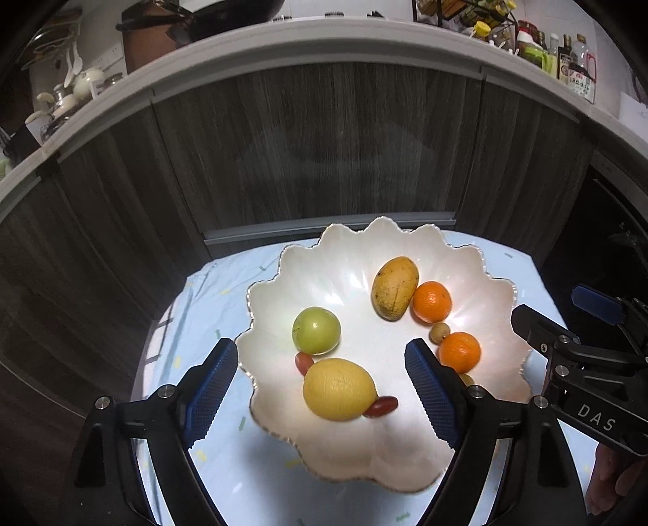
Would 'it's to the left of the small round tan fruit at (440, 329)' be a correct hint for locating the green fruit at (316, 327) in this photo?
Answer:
yes
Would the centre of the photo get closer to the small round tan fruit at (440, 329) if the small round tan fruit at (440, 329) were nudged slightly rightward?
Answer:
no
